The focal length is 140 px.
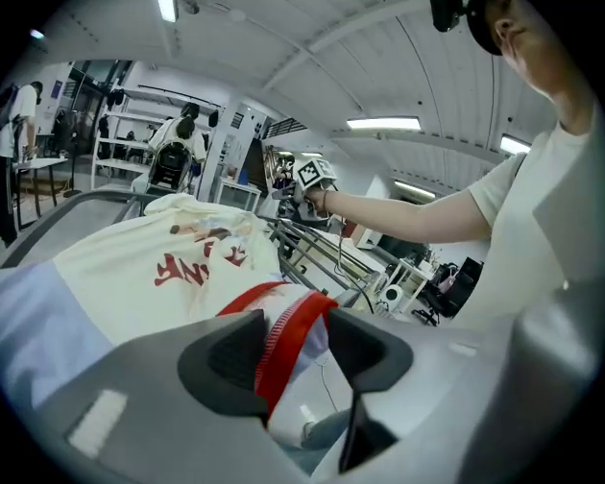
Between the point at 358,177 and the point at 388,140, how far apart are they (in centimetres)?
188.3

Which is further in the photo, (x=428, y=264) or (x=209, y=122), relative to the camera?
(x=428, y=264)

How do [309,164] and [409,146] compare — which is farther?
[409,146]

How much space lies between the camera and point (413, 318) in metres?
2.07

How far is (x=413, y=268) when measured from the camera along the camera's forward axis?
2062 mm

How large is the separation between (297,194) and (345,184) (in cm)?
462.2

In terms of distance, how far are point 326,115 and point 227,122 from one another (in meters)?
2.13

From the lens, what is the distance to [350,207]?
1.137 ft

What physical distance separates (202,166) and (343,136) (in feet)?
10.39

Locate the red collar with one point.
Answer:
(281,346)

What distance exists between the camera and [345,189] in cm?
443.4

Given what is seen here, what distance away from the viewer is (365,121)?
1.73 m

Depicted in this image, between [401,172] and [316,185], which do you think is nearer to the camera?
[316,185]

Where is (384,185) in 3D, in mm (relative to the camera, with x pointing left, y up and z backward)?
(-2683, 1811, -4197)

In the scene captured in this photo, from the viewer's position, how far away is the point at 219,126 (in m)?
2.03

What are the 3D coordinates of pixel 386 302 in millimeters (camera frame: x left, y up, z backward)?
(-1327, -964, -2029)

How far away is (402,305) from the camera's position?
7.863 feet

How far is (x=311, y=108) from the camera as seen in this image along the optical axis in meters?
2.49
